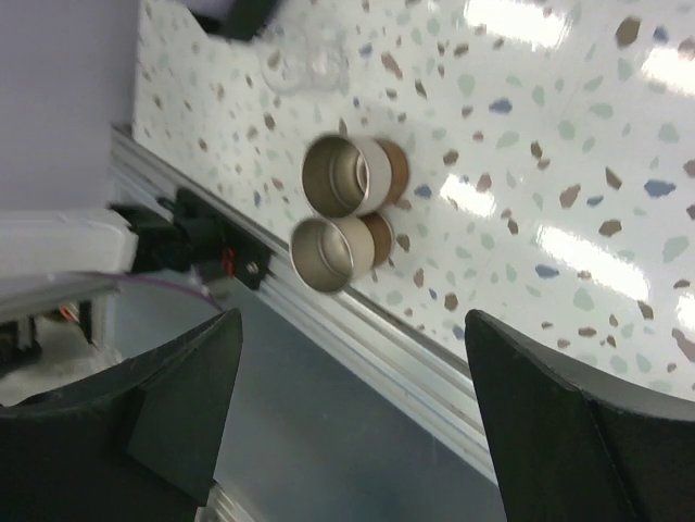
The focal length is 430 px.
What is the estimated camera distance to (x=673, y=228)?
0.311 metres

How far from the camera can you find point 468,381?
1.432 ft

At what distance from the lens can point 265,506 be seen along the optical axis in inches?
27.81

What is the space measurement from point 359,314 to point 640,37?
13.91 inches

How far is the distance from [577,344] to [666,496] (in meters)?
0.348

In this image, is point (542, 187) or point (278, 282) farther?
point (278, 282)

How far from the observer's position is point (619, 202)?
1.072 feet

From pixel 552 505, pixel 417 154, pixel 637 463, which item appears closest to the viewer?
pixel 637 463

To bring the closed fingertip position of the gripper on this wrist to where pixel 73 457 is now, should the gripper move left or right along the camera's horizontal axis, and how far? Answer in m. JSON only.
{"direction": "left", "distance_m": 0.039}

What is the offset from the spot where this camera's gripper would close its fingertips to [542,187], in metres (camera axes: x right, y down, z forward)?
(0.157, -0.085, 0.206)

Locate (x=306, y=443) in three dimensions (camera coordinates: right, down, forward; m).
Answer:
(-0.070, 0.249, 0.604)

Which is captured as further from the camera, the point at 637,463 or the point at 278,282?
the point at 278,282

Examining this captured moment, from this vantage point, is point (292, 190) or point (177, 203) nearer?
point (292, 190)

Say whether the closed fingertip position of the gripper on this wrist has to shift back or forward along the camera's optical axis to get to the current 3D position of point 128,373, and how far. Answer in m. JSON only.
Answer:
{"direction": "back", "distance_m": 0.061}

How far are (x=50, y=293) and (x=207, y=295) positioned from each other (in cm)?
32.6

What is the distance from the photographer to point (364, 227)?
1.344ft

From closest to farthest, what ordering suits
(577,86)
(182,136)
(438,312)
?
(577,86) → (438,312) → (182,136)

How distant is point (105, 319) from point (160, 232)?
1.728 feet

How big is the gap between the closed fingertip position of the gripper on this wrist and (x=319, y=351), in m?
0.412

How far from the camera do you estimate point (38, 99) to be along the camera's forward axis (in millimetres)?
605

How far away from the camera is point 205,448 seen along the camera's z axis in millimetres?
113

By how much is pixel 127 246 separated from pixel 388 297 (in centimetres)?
29.3

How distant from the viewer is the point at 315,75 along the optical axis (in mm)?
458

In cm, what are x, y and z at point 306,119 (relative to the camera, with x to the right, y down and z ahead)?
(-5.5, -16.7, 47.9)

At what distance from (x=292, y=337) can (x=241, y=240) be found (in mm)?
147

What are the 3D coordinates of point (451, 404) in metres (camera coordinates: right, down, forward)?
(0.101, 0.145, 0.454)

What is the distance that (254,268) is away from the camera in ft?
1.865
